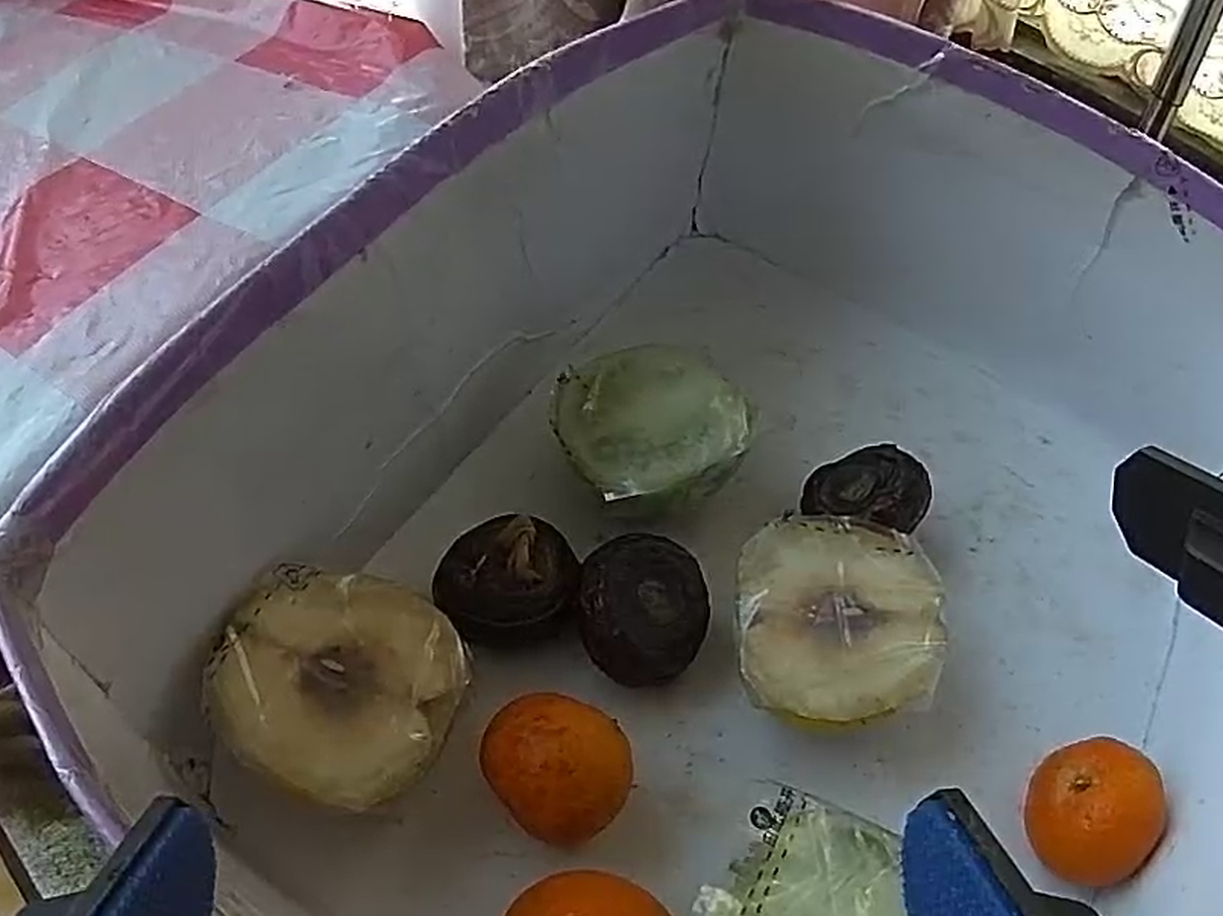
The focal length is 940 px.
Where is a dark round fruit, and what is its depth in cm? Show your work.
Location: (644, 587)
Opposite edges: (644, 533), (644, 686)
Size in the image = 686 − 533 = 153 px
Real size ≈ 4.2 cm
Depth = focal length × real size ÷ size in the image = 940 × 4.2 ÷ 153 = 25.8 cm
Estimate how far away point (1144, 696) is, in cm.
26.3
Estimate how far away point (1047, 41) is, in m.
1.399
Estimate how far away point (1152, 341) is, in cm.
28.4
